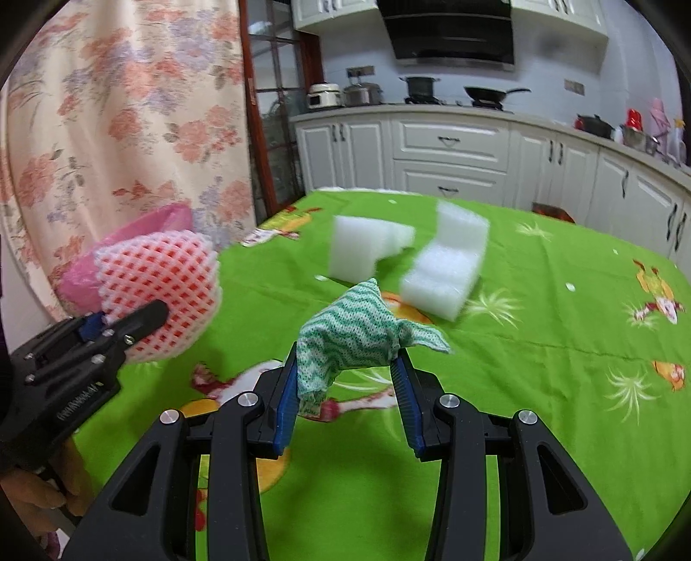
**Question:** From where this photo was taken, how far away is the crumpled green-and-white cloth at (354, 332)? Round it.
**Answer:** 10 centimeters.

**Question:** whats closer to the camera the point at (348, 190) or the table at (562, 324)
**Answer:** The table at (562, 324).

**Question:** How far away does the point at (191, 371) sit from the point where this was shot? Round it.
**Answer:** 19 centimeters.

